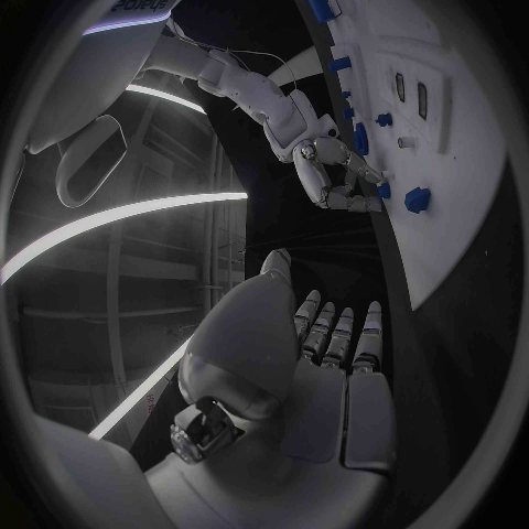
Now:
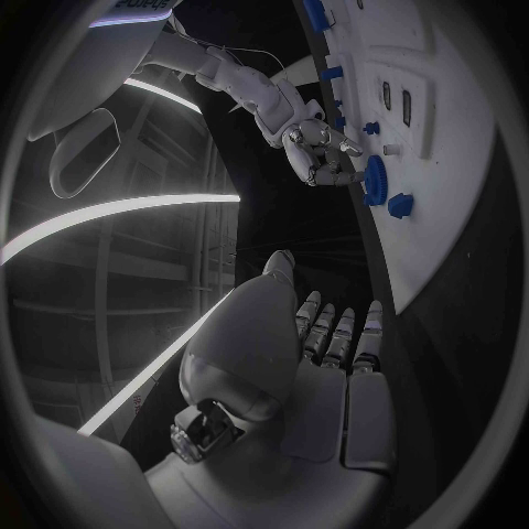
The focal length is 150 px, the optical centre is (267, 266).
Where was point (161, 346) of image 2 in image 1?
[173, 345]
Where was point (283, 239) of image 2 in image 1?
[293, 235]
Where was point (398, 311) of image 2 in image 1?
[414, 306]
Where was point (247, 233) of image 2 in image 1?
[256, 230]
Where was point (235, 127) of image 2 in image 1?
[240, 124]
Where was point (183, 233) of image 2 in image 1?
[192, 233]
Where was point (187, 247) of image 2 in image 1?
[197, 247]
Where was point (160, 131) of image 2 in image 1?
[164, 134]
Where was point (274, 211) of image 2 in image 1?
[283, 206]
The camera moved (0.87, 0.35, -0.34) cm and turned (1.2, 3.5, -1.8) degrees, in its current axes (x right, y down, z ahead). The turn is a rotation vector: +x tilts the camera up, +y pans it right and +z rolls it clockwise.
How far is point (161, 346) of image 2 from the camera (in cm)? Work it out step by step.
Same point in image 1: (173, 345)
Lens distortion: too large to triangulate
Depth by eye ≈ 198.7 cm
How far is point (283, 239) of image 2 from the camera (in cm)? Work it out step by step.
Same point in image 1: (293, 235)
Lens distortion: too large to triangulate
Depth by eye ≈ 127.8 cm
